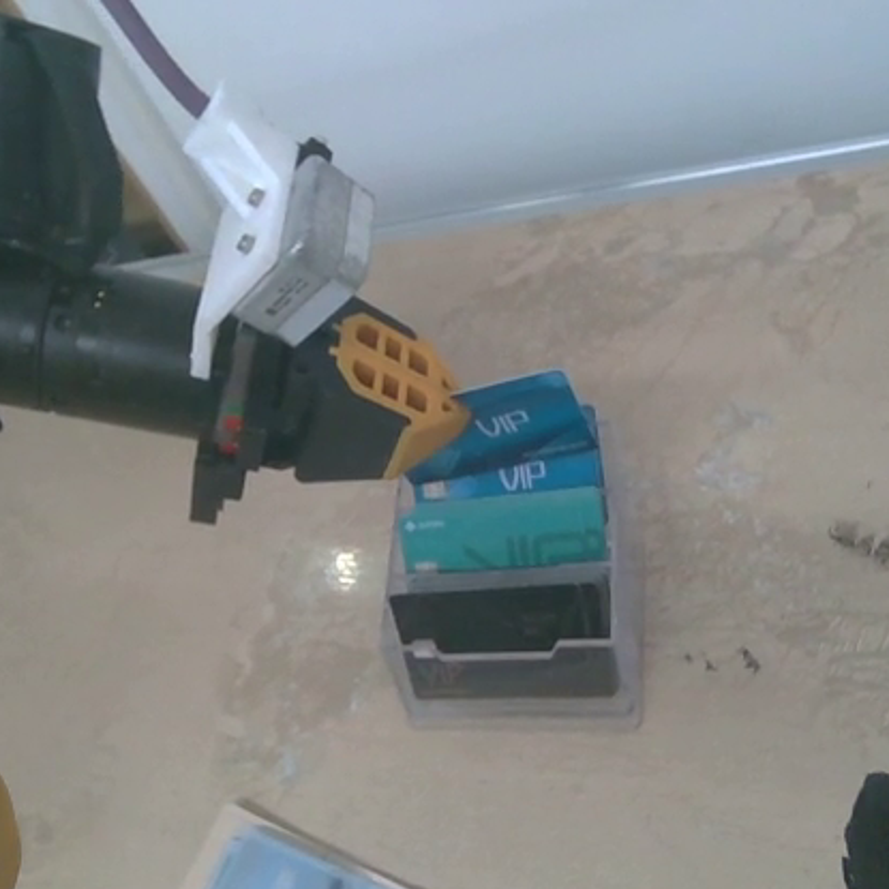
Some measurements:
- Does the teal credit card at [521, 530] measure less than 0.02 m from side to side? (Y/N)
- N
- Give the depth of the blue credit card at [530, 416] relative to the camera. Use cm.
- about 36.2 cm
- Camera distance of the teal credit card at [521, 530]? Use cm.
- about 36.8 cm
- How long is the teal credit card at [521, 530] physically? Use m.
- about 0.093 m
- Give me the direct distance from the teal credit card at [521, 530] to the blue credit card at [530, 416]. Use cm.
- about 4.9 cm
